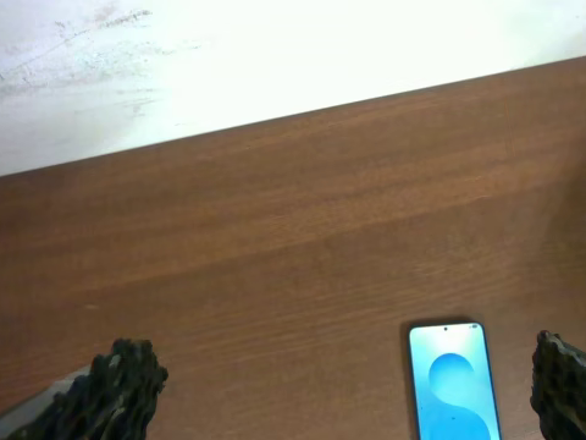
Prompt: Which way is the phone @ (x=449, y=353), left or right of the gripper jaws?
Response: right

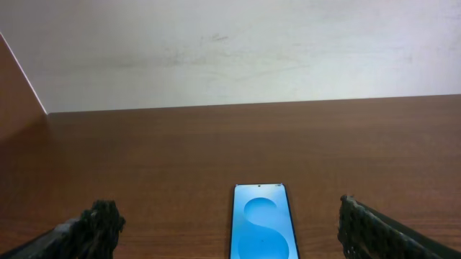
Prompt: Which way is the phone @ (x=263, y=237), left or right of the gripper jaws?
Response: right

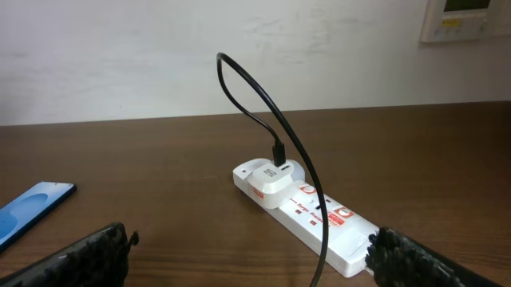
Prompt: Which way is the phone @ (x=36, y=202), left or right of the gripper jaws?
Response: left

